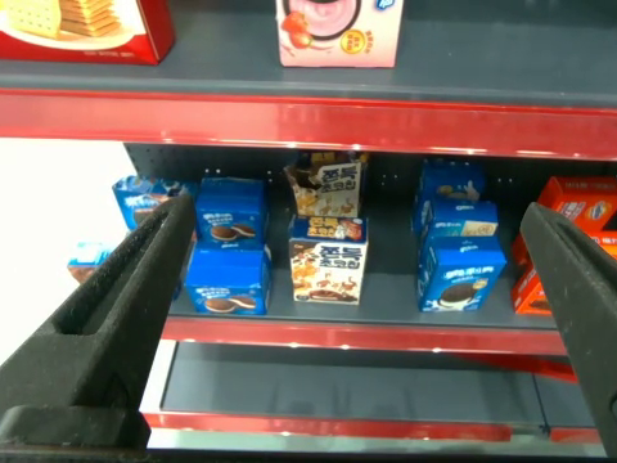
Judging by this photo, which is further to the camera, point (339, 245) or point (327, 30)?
point (339, 245)

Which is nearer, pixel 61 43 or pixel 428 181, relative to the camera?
pixel 61 43

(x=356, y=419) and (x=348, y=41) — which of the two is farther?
(x=356, y=419)

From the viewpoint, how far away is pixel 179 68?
0.35 metres

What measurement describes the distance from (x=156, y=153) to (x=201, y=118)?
487 millimetres

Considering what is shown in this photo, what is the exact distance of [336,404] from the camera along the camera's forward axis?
96.3 centimetres

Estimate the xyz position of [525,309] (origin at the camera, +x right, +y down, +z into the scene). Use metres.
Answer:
(0.352, 0.126, 0.663)

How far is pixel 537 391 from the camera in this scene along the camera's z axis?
3.225ft

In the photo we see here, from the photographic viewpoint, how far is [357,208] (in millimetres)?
711

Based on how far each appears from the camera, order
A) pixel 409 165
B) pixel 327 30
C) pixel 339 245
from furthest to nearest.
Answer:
pixel 409 165 → pixel 339 245 → pixel 327 30

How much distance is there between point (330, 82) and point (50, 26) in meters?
0.22

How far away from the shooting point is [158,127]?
339 mm

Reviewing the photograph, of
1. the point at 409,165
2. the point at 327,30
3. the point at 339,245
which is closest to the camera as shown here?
the point at 327,30

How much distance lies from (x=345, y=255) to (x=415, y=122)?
0.29 meters

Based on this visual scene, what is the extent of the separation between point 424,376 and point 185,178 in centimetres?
71.2

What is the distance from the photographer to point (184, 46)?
1.206ft

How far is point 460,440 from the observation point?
3.226ft

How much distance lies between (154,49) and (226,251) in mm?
347

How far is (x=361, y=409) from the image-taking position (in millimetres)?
958

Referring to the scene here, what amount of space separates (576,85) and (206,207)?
519 millimetres

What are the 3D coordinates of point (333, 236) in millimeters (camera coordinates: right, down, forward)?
(34, 6, 568)

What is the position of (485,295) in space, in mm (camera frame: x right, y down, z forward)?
(272, 98, 633)

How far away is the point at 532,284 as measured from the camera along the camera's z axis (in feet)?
2.06
